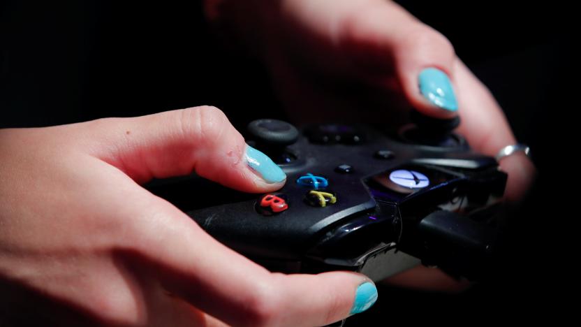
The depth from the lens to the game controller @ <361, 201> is 28.9 centimeters.
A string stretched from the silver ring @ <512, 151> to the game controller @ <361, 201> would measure 11.8 centimeters.
